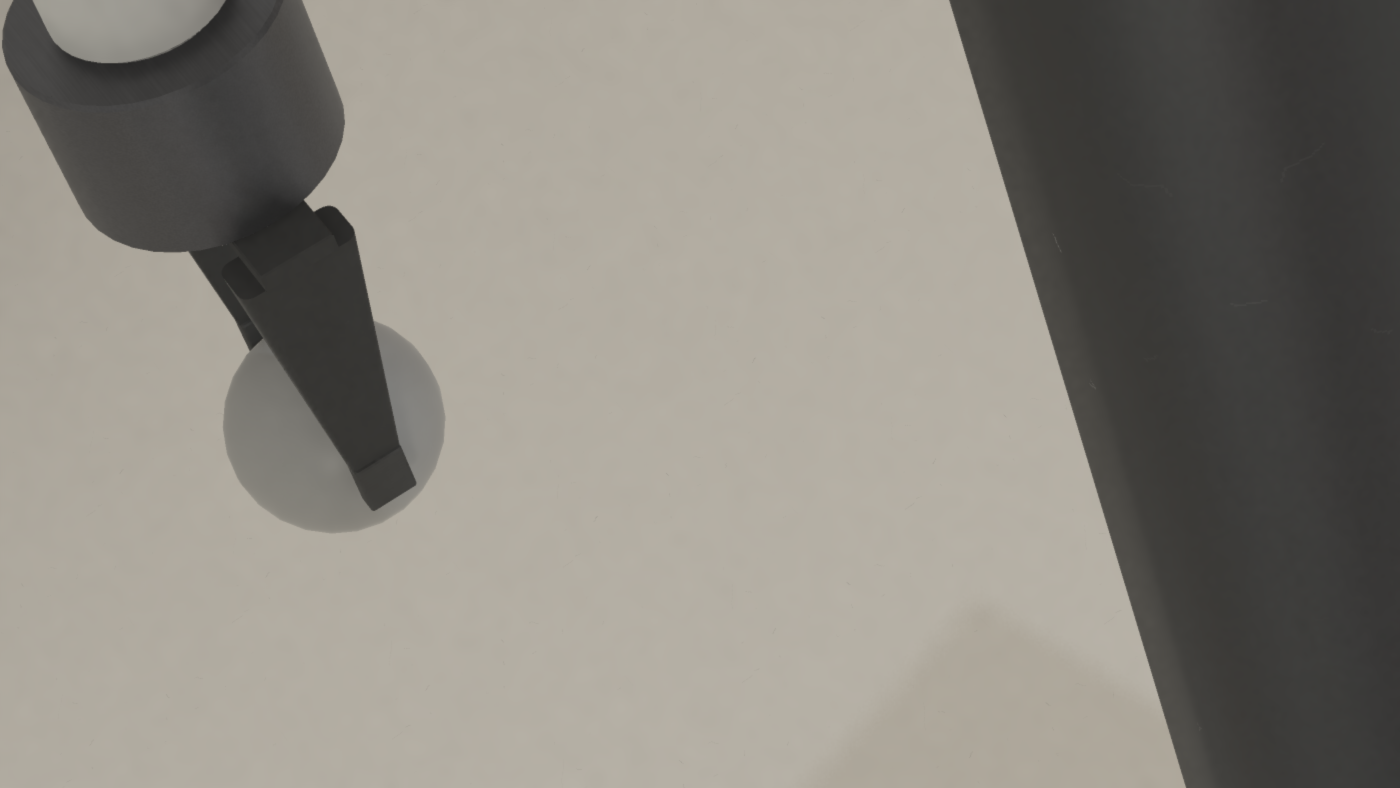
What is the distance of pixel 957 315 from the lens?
82.17 inches

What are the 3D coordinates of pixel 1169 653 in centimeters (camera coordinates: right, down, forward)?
(8.5, 4.7, 52.6)

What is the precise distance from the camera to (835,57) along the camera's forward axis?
7.493 feet

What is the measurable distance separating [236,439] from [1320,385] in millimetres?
470

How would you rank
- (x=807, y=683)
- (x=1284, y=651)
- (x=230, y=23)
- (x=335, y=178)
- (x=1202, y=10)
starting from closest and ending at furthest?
(x=1202, y=10), (x=1284, y=651), (x=230, y=23), (x=807, y=683), (x=335, y=178)

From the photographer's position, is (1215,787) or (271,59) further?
(271,59)

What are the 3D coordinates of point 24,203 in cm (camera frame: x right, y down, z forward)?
(-55.5, -15.7, 238.0)

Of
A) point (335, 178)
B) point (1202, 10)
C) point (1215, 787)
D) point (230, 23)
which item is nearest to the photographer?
point (1202, 10)

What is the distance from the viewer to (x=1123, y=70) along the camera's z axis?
40.7cm

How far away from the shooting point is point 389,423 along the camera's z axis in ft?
2.719

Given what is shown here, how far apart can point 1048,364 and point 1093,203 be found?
1618mm

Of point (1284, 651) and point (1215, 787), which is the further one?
point (1215, 787)

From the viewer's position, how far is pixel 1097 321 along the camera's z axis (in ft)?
1.497

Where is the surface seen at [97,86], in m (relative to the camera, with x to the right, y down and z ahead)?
(-0.151, -0.077, 0.725)

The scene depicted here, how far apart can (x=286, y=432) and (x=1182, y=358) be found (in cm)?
44.2

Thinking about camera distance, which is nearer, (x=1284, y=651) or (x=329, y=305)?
(x=1284, y=651)

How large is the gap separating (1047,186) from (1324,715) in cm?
12.8

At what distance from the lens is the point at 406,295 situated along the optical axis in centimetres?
221.9

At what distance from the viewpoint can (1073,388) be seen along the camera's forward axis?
0.488 m

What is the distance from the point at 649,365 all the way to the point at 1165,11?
1726 millimetres

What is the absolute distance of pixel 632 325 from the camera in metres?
2.149

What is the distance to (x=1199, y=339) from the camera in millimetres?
445

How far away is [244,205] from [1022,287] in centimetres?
138.4
